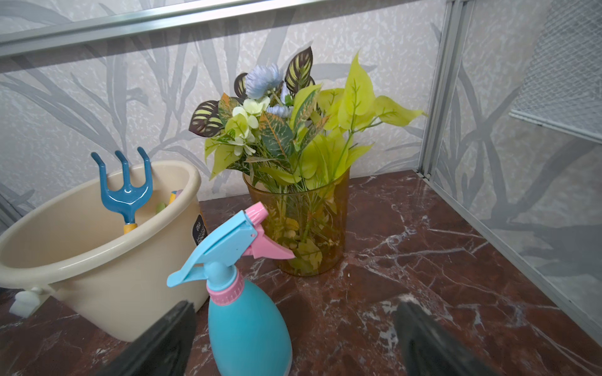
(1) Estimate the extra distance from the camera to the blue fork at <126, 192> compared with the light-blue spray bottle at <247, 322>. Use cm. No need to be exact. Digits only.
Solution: 14
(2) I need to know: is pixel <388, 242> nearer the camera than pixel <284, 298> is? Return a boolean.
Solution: False
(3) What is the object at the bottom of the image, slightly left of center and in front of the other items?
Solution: A spray bottle
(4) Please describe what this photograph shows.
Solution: A cream-colored tub holding a blue fork-like tool, a blue and pink spray bottle, and an amber vase of foliage and flowers stand on a dark reddish-brown marbled surface, with the dark tips of a gripper visible at the bottom edge.
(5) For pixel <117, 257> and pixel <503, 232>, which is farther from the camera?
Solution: pixel <503, 232>
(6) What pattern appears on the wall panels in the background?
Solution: The panels bear a gray, branching plant-like pattern on a pale background.
